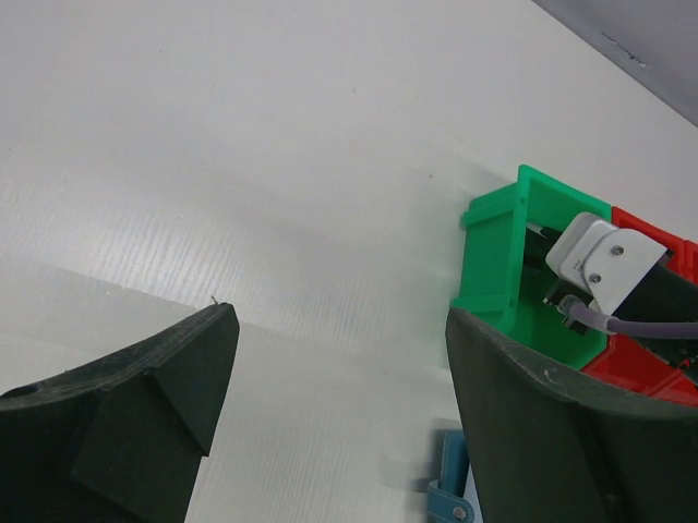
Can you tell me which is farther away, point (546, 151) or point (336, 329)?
Point (546, 151)
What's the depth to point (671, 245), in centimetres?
44.6 centimeters
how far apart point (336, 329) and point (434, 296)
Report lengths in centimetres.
10.4 centimeters
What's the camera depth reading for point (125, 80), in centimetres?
31.8 centimeters
